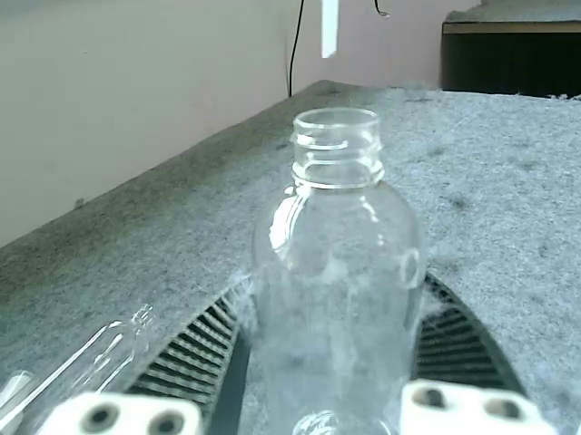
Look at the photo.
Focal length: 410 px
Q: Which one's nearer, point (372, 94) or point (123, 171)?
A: Point (123, 171), it seems.
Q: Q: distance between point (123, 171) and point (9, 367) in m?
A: About 0.276 m, straight-line.
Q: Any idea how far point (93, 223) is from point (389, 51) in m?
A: They're about 0.746 m apart.
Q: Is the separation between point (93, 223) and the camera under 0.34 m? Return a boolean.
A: false
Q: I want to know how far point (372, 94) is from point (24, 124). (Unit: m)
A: Approximately 0.472 m.
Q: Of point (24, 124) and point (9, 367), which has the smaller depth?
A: Point (9, 367).
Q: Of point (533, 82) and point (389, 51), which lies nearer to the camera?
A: Point (389, 51), it seems.
